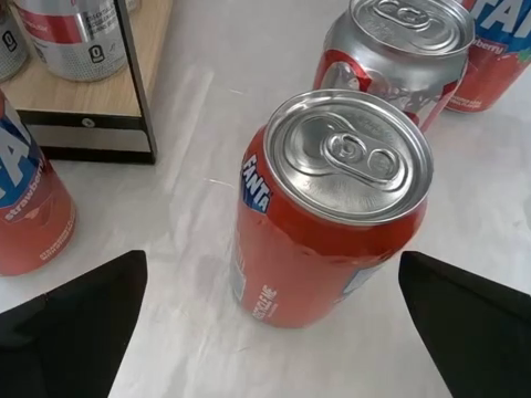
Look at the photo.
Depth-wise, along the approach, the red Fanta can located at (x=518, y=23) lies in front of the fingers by 159 mm.
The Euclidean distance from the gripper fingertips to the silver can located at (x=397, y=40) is 108 mm.
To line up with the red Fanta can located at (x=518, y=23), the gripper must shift right.
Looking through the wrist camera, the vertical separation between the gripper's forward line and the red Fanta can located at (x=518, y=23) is 86 mm up.
